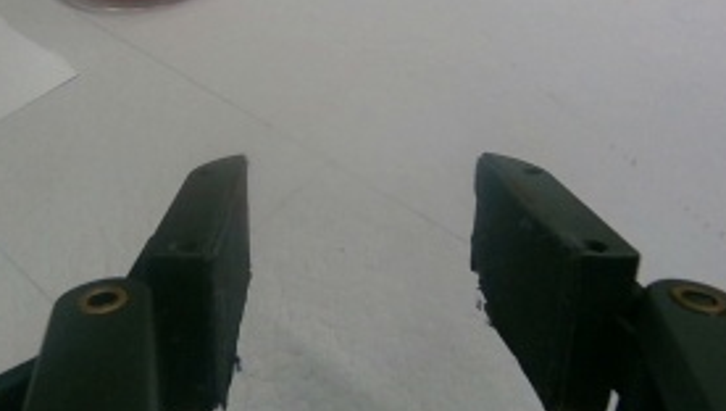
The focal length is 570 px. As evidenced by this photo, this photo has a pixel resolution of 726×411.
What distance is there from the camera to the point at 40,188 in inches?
6.85

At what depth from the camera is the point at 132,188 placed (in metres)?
0.178

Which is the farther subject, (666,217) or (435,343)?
(666,217)

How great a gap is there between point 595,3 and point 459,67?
0.308ft

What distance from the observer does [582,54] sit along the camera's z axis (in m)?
0.251

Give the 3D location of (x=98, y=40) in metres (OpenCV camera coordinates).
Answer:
(-0.111, -0.069, 0.227)

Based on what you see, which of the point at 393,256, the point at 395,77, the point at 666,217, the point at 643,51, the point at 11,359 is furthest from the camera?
the point at 643,51

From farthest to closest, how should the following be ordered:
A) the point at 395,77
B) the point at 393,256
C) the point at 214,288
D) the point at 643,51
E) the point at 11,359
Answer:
the point at 643,51, the point at 395,77, the point at 393,256, the point at 11,359, the point at 214,288

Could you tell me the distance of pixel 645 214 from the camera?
19.3 cm

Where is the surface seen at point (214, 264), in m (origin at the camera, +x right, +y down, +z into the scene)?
(-0.019, 0.007, 0.072)

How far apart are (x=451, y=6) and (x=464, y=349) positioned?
6.81 inches

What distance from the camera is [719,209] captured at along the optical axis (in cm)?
19.8

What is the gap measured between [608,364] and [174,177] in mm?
144

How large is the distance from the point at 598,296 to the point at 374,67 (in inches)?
6.84

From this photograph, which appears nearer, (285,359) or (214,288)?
(214,288)

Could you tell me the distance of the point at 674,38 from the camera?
0.266 meters

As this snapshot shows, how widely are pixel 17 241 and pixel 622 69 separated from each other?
23.7cm

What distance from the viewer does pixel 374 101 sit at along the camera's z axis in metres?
0.217

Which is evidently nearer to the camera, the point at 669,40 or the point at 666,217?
the point at 666,217

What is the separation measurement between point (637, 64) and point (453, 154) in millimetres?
105

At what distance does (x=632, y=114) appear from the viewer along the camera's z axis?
22.7cm

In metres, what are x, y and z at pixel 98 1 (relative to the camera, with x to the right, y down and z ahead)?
(-0.118, -0.091, 0.241)

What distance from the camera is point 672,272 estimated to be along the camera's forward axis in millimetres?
179
